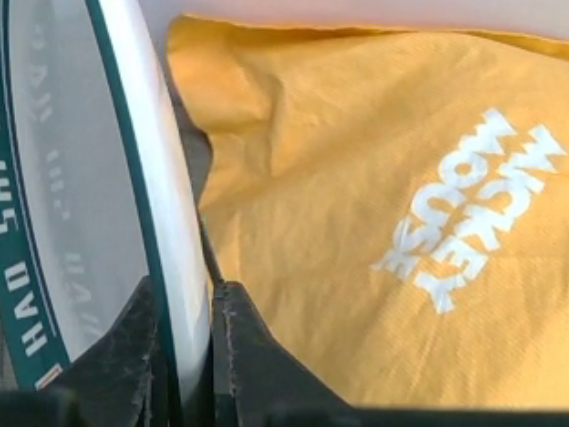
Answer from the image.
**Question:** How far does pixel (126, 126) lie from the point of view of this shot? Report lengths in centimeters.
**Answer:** approximately 10.3 cm

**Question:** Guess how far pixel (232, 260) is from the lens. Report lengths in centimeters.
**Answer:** approximately 43.7 cm

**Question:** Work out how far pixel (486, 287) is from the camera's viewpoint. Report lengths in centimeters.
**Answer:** approximately 36.2 cm

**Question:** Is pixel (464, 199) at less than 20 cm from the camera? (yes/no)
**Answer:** no

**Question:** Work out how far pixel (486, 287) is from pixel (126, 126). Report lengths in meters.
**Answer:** approximately 0.289 m

